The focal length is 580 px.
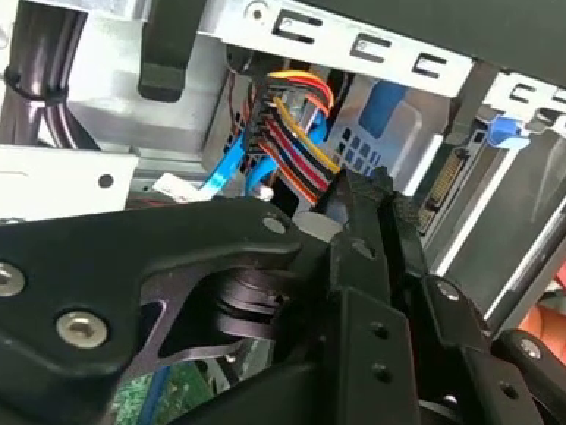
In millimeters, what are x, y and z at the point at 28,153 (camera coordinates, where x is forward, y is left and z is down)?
(118, 50, -11)

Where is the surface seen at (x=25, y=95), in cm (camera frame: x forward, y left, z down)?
(13.9, 5.9, -2.6)

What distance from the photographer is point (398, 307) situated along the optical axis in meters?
0.124

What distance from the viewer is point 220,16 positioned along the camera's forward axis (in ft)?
0.377

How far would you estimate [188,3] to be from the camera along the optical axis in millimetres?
110

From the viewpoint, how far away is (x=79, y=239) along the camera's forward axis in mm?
86

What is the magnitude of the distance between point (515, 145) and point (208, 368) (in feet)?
0.796

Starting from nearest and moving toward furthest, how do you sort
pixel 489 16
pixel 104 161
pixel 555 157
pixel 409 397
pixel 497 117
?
pixel 409 397
pixel 104 161
pixel 489 16
pixel 497 117
pixel 555 157

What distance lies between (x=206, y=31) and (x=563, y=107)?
141 mm

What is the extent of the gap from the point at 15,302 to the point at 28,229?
0.015m

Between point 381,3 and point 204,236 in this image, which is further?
point 381,3

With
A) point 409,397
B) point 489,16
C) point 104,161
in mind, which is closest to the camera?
point 409,397

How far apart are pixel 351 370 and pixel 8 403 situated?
42 mm

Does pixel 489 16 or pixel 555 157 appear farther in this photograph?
pixel 555 157

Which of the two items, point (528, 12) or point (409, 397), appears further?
point (528, 12)

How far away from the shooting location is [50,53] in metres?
0.131

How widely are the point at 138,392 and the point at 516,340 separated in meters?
0.355

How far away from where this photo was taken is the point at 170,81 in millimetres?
116

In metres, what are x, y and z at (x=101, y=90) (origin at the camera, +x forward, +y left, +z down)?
(0.296, 0.088, -0.060)

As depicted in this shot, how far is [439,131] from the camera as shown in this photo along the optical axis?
20.7 cm

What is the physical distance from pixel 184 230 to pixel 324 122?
0.156 metres

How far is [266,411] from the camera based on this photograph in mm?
75

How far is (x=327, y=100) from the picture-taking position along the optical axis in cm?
24.5
